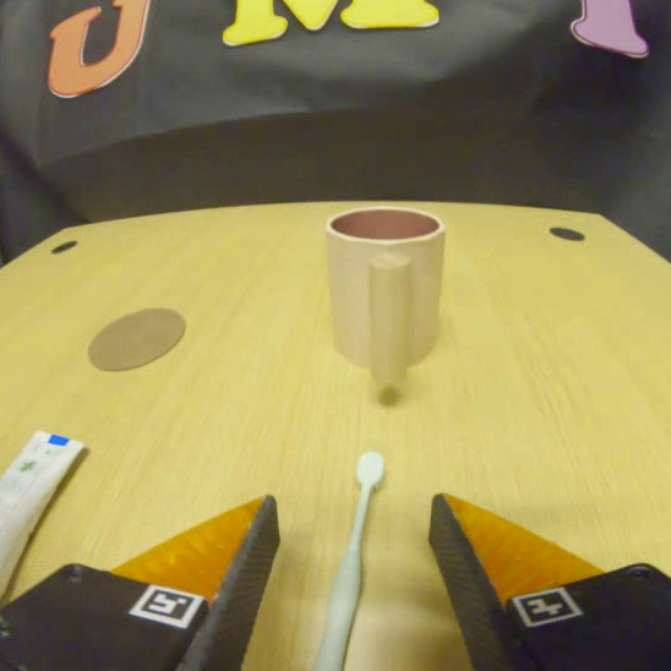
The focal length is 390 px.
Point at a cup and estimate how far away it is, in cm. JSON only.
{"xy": [375, 266], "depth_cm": 21.2}
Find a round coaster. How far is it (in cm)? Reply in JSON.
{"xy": [136, 339], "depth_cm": 32.5}
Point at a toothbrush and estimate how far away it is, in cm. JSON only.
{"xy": [370, 476], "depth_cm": 19.9}
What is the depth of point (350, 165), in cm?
60.6
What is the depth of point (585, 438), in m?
0.217
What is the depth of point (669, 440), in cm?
20.3
